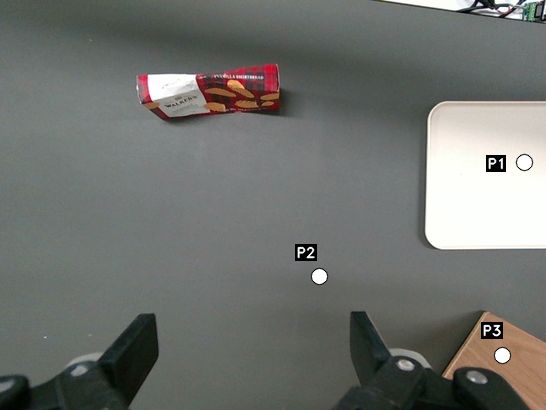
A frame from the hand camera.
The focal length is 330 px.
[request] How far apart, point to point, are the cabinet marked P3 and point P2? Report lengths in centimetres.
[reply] 31.7 centimetres
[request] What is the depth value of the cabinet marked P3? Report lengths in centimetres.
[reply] 53.0 centimetres
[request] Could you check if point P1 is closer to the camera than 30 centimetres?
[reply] No
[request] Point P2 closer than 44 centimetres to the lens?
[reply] No
